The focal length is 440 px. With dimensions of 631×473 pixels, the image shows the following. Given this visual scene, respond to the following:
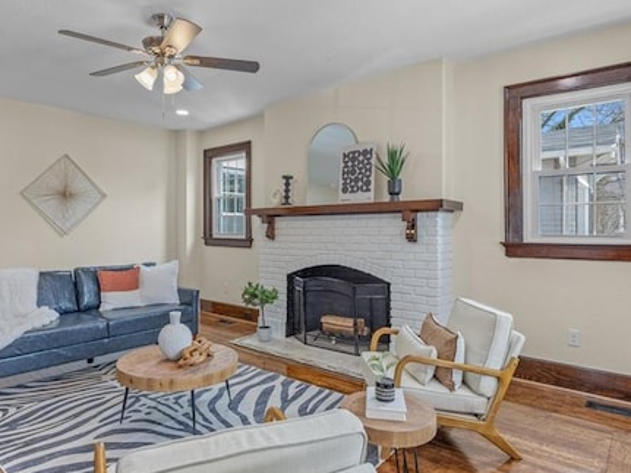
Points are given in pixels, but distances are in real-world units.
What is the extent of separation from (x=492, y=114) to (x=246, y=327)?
3.58 meters

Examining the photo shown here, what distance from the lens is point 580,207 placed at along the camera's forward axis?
3.61 metres

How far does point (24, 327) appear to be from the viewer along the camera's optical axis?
3268 millimetres

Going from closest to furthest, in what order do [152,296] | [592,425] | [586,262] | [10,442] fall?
[10,442], [592,425], [586,262], [152,296]

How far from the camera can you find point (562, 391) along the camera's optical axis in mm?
3568

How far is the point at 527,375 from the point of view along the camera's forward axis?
3.77 m

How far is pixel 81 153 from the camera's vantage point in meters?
5.28

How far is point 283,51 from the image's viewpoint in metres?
3.57

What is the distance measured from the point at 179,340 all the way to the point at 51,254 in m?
3.28

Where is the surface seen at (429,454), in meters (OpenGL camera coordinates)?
(0.63, -1.22, -2.55)

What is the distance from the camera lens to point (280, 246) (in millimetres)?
4943

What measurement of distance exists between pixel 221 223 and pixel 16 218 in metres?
2.54

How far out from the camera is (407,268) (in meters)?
4.02

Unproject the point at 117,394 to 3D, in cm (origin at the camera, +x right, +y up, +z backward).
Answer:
(-149, -119, -320)

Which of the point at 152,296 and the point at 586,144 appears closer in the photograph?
the point at 586,144

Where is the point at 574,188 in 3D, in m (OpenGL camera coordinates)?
(2.01, 0.38, -3.63)

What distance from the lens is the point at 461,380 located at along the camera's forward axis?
8.60 feet

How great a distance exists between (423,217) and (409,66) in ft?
4.55

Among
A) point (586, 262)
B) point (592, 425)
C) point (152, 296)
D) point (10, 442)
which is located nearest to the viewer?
point (10, 442)

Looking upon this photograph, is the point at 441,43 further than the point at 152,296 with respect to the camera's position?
No

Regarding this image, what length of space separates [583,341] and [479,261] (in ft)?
3.11

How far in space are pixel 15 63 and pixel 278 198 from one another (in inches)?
111
